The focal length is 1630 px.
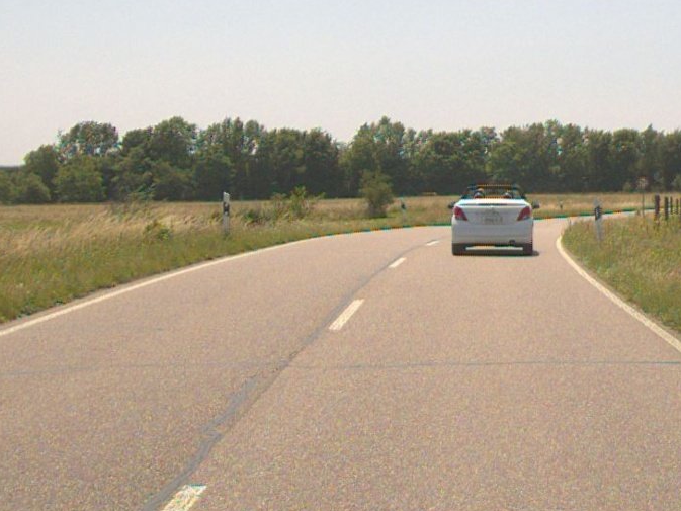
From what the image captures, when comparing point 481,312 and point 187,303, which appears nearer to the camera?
point 481,312

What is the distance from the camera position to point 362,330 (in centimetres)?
1621

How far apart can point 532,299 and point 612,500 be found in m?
12.9

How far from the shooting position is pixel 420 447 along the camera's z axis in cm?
922

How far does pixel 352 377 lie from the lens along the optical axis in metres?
12.4

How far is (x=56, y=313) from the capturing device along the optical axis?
18.7 m

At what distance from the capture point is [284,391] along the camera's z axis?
11.6m

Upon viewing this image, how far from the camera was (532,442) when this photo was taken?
366 inches

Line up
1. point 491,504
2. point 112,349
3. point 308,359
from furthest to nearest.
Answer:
1. point 112,349
2. point 308,359
3. point 491,504

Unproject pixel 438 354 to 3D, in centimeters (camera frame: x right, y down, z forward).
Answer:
(84, 81, 1402)

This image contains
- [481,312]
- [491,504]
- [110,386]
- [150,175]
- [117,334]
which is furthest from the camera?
[150,175]

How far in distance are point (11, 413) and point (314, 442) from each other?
2.35 metres

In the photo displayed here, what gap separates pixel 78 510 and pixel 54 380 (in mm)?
5054

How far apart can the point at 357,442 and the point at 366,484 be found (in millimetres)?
1160

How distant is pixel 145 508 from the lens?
761 cm

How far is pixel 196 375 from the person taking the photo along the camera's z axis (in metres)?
12.7

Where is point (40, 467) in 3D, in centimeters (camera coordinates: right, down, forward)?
(-155, 105, 884)

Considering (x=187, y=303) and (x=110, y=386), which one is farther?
(x=187, y=303)

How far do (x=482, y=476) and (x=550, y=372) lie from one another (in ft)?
14.3

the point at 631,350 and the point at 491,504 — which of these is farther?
the point at 631,350

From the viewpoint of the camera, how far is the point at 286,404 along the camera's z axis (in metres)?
10.9

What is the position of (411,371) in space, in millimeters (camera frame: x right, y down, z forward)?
(554, 858, 12703)

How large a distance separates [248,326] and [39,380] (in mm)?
4462
